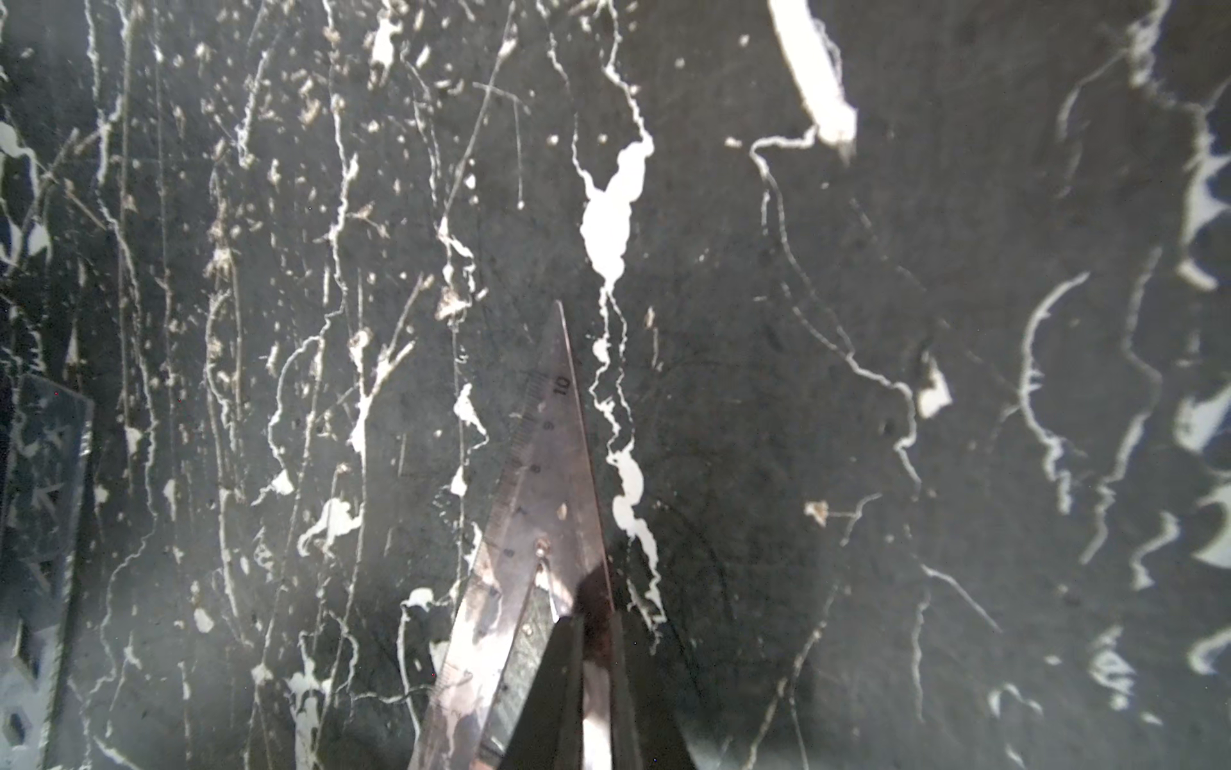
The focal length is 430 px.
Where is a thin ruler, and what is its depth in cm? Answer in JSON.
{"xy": [540, 549], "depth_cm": 9.0}
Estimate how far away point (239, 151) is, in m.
0.100
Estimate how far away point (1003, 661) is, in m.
0.076
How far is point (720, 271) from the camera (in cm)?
8.1
